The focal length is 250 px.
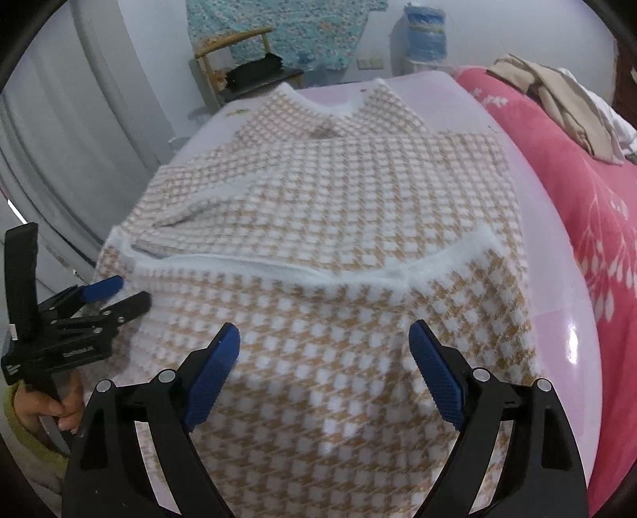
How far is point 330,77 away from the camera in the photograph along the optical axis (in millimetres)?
1257

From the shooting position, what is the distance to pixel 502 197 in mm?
146

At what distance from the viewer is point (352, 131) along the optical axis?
0.821ft

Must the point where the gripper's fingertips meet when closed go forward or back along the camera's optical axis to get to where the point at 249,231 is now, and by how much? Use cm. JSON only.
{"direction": "forward", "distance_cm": 3.6}

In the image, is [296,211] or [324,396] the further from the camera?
[296,211]

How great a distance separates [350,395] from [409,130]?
0.252 meters

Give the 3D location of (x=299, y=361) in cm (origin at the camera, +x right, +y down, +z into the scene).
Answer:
(-1.4, 5.2, 12.0)

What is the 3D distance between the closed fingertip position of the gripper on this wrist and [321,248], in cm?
5.0

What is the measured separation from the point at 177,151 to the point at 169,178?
121.7cm

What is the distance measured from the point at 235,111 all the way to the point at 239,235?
0.436m

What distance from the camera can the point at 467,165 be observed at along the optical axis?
6.73 inches

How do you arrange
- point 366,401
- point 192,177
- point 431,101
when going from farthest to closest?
point 431,101 → point 192,177 → point 366,401

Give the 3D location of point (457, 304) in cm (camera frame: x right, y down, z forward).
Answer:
(7.2, 2.3, 11.9)

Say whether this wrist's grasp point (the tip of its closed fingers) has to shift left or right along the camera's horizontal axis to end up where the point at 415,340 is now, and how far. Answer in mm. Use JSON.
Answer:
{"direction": "right", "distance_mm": 38}

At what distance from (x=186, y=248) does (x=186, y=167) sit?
0.146m

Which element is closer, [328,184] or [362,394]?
[362,394]

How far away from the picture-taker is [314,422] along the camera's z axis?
0.104m

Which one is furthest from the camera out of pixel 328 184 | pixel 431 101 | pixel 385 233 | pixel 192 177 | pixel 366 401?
pixel 431 101

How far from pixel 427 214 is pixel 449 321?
0.234ft

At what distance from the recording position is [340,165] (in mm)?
199

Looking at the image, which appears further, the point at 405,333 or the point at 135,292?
the point at 135,292

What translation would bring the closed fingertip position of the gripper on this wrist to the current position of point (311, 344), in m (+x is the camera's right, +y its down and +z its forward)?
(-0.009, 0.006, -0.007)

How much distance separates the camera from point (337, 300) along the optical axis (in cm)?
12.8

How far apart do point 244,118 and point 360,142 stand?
32.2 cm

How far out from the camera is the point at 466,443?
41mm

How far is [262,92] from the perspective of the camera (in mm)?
854

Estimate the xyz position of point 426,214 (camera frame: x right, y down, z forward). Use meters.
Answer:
(0.066, -0.032, 0.150)
